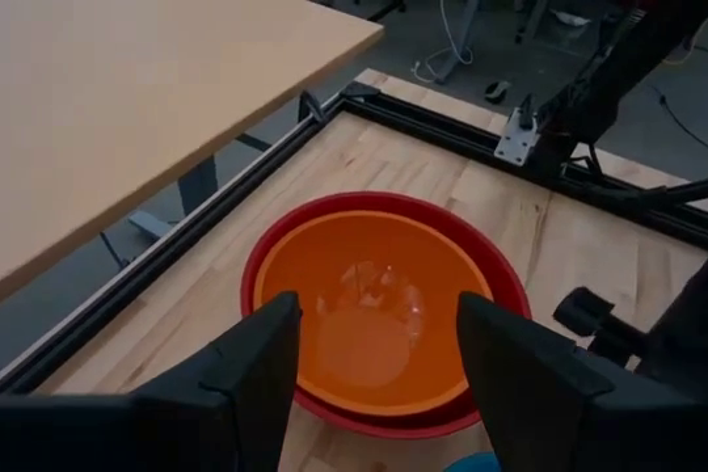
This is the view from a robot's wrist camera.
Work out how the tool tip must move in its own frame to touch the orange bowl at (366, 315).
right: 0.7 centimetres, then down: 17.8 centimetres, then forward: 30.8 centimetres
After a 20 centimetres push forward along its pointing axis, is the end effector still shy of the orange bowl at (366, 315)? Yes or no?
yes
